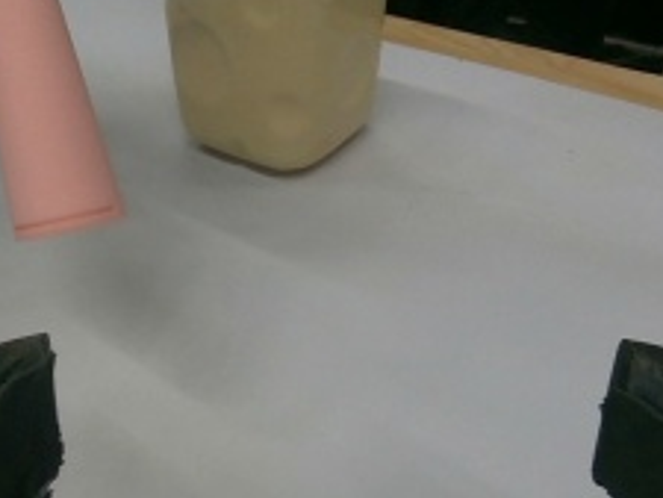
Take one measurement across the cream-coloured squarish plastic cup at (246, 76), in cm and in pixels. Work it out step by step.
Physical size ≈ 9.6 cm
Opposite edges: (175, 76), (375, 76)
Apparent size = 375 − 175 = 200 px
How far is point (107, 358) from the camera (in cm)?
23.2
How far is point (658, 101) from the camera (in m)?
0.400
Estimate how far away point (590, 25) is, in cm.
152.9
